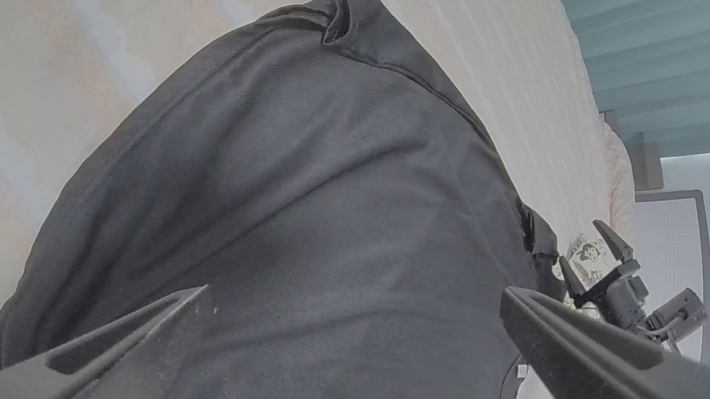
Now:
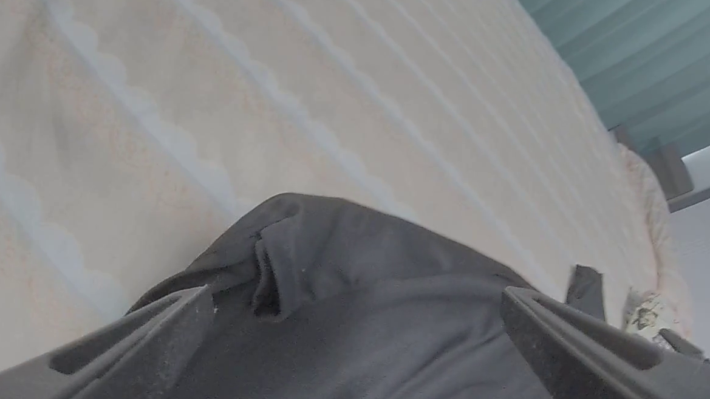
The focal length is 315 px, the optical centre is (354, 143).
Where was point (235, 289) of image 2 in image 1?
[320, 42]
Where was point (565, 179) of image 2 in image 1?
[544, 112]
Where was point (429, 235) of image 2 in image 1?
[438, 72]
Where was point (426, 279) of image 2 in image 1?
[431, 98]
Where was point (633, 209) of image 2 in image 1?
[600, 179]
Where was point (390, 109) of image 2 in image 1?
out of view
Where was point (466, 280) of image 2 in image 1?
[457, 117]
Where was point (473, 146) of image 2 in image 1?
[476, 43]
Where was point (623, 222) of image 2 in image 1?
[587, 180]
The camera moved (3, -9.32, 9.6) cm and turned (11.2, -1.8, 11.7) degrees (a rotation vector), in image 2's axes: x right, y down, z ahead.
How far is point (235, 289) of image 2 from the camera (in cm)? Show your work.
Match in image 1: (320, 42)
Lens distortion: too large to triangulate
Depth by eye: about 13.8 cm
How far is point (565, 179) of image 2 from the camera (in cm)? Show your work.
Match in image 1: (544, 112)
Lens distortion: too large to triangulate
Depth by eye: about 48.7 cm
